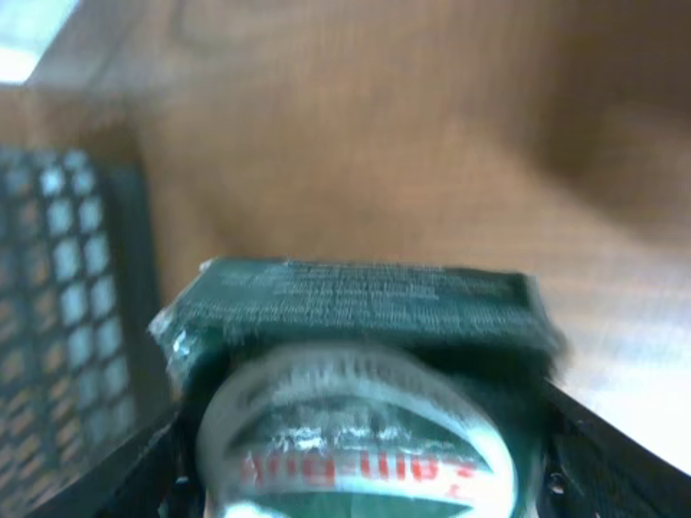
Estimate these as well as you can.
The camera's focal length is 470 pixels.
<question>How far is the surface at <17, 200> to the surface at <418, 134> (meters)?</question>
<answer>0.316 m</answer>
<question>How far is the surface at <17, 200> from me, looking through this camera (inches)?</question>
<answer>13.9 in</answer>
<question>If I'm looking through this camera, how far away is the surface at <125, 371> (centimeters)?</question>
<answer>41.6 cm</answer>
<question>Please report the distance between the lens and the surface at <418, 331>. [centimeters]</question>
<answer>7.7 cm</answer>
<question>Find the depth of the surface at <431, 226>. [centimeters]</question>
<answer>20.5 cm</answer>
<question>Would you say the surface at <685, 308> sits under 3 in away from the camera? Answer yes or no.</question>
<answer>no</answer>
